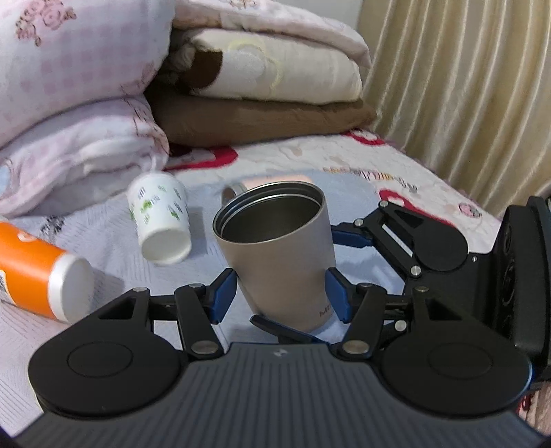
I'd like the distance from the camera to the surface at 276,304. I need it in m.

It's roughly 0.144 metres from the lens.

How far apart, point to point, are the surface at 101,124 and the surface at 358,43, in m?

Straight line: 0.646 metres.

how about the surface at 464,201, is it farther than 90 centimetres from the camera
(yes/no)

No.

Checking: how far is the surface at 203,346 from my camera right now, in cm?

That's 6.1 centimetres.

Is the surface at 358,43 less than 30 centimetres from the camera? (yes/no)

No.

